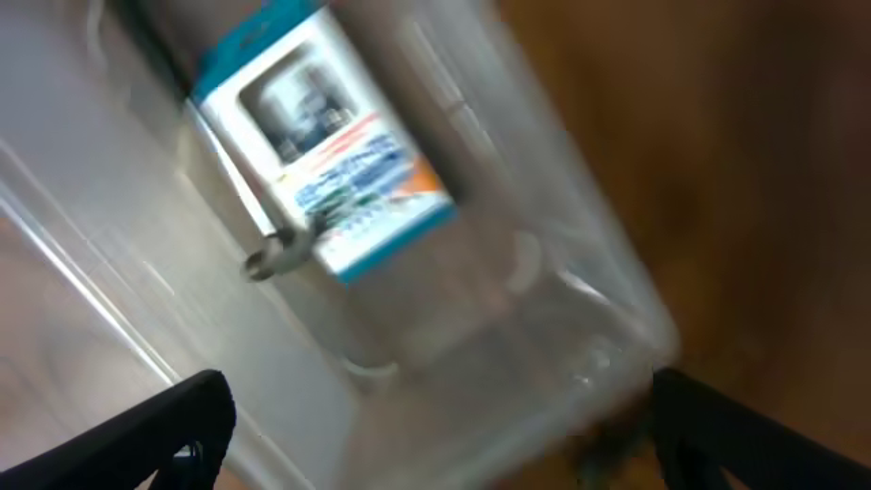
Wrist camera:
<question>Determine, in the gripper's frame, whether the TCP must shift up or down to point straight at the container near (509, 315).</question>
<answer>Down</answer>
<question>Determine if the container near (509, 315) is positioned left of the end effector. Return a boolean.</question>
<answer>False</answer>
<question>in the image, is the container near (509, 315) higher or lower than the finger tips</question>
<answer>Higher</answer>
